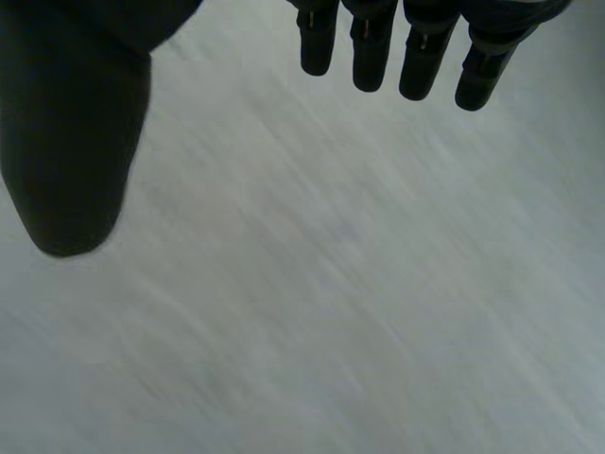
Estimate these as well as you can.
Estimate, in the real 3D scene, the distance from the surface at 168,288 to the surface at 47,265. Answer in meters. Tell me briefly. The 3D distance between the surface at 168,288 and the surface at 47,265 comes to 0.144m.
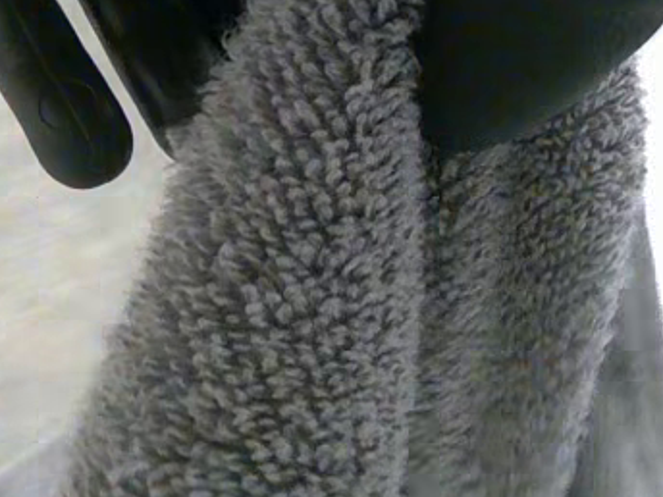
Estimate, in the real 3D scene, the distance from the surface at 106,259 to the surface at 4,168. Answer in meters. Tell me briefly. The 3D distance between the surface at 106,259 and the surface at 4,168 comes to 0.109m.
